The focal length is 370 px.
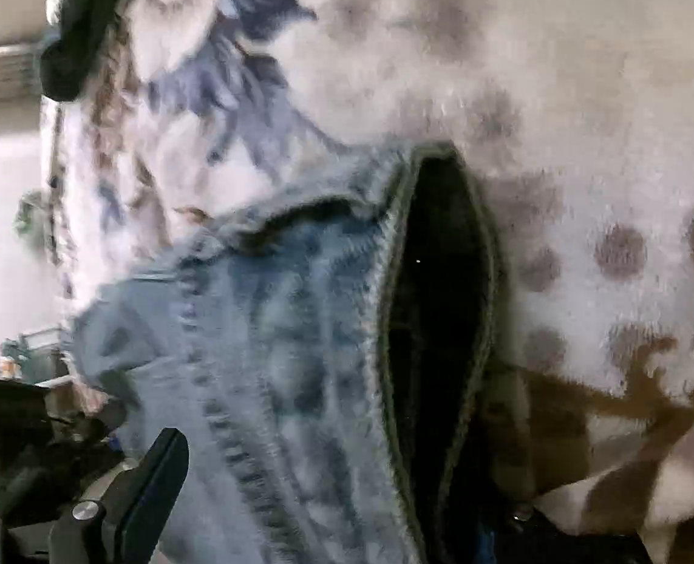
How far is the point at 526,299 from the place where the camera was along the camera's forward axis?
0.086 m

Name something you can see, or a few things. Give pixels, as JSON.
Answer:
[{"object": "waistband", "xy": [304, 385]}, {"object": "blanket", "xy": [577, 75]}]

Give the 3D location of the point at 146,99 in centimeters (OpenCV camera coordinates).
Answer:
(-13.6, -13.8, 21.9)

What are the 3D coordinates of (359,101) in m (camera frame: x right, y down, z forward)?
(0.005, -0.057, 0.109)

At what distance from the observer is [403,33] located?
0.296ft

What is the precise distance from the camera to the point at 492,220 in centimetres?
8.8

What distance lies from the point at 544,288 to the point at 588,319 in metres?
0.013

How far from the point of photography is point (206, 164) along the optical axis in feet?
0.601

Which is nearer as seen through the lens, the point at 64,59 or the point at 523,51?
the point at 523,51

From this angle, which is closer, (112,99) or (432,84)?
(432,84)

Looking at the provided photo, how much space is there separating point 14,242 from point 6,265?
0.449ft

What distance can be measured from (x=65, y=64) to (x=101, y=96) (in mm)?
119

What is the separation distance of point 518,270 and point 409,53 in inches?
2.58

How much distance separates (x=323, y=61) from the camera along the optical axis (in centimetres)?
11.5

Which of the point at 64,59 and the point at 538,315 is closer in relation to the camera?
the point at 538,315

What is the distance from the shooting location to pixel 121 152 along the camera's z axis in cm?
26.3

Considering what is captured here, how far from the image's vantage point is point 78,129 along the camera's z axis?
35.5cm

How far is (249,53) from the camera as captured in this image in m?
0.144
